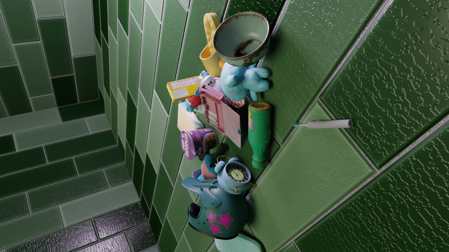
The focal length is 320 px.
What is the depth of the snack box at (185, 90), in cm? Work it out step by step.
Edge pixels: (167, 88), (200, 81)
Physical size ≈ 13.4 cm
Size in the image = √((200 − 167)² + (88 − 81)²) = 34 px
Depth = focal length × physical size / size in the image = 320 × 13.4 / 34 = 126.1 cm
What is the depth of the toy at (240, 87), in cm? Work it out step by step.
Edge pixels: (220, 85), (269, 85)
Physical size ≈ 14.8 cm
Size in the image = 269 − 220 = 49 px
Depth = focal length × physical size / size in the image = 320 × 14.8 / 49 = 96.7 cm
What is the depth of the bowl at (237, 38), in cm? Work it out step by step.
Edge pixels: (212, 40), (270, 40)
Physical size ≈ 15.9 cm
Size in the image = 270 − 212 = 58 px
Depth = focal length × physical size / size in the image = 320 × 15.9 / 58 = 87.7 cm
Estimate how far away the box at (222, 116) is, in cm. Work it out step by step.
Edge pixels: (199, 90), (241, 144)
Physical size ≈ 23.4 cm
Size in the image = √((241 − 199)² + (144 − 90)²) = 68 px
Depth = focal length × physical size / size in the image = 320 × 23.4 / 68 = 110.1 cm
